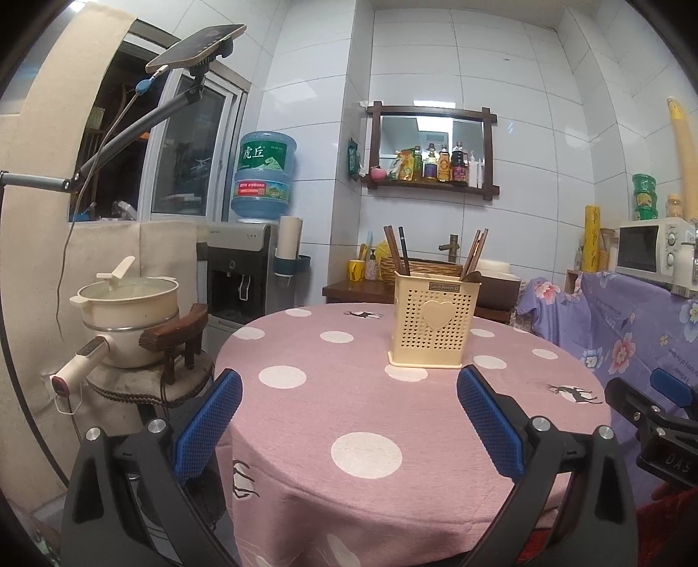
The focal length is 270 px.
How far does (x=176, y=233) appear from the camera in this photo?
0.900 meters

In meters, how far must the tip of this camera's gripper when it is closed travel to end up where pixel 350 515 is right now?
0.149

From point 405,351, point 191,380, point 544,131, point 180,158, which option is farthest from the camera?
point 544,131

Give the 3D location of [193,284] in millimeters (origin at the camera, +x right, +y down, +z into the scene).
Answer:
(-677, -35, 1024)

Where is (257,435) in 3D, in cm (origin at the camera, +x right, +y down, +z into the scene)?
(-9.7, 15.0, 24.1)

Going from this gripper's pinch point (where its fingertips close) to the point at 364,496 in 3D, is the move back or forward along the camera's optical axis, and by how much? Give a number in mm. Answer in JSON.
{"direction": "forward", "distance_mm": 46}

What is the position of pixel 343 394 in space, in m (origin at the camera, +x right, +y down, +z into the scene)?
(-0.008, 0.138, 0.344)

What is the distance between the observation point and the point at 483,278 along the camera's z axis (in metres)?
0.916

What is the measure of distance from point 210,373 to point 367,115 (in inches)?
62.40

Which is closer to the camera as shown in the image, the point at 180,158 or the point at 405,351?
the point at 405,351

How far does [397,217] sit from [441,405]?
1.283 meters

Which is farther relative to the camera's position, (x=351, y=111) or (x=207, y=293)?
(x=351, y=111)

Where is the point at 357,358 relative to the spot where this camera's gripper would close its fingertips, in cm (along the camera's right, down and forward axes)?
(1.4, 8.1, 33.0)

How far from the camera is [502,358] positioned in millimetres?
477

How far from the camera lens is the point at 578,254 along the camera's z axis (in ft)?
3.641

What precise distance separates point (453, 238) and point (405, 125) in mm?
748

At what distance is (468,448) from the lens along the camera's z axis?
234mm

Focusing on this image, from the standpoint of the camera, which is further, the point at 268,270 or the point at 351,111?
the point at 351,111

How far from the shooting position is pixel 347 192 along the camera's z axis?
1278 mm

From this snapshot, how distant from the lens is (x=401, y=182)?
133.4cm

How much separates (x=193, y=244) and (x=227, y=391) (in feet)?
3.693

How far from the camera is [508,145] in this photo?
1.176m

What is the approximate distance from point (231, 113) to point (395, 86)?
101.6 centimetres

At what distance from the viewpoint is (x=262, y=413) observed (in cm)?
28.0

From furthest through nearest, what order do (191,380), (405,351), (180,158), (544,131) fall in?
(544,131) > (180,158) > (191,380) > (405,351)

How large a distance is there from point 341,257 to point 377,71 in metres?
1.315

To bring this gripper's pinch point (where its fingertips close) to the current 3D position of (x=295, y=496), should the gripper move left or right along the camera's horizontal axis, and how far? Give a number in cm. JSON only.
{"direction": "left", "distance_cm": 4.7}
